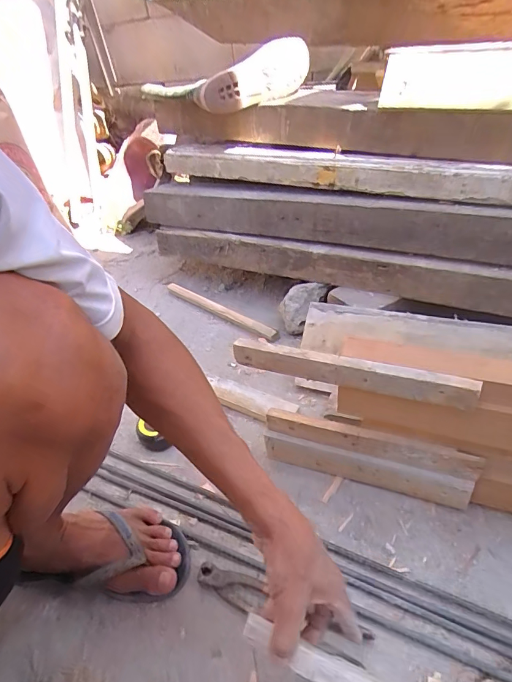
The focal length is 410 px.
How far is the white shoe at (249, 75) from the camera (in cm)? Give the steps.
Edge pixels: (201, 108), (306, 43)
True size parallel to the image plane ~ 25.6 cm
Apparent size = sqrt((306 - 201)**2 + (108 - 43)**2) = 123 px
Depth = focal length * true size / apparent size = 410 * 25.6 / 123 = 85.3 cm
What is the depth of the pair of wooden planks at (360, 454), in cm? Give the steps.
Edge pixels: (266, 427), (475, 484)
True size parallel to the image plane ~ 32.5 cm
Apparent size = sqrt((475 - 266)**2 + (484 - 427)**2) = 217 px
Depth = focal length * true size / apparent size = 410 * 32.5 / 217 = 61.4 cm
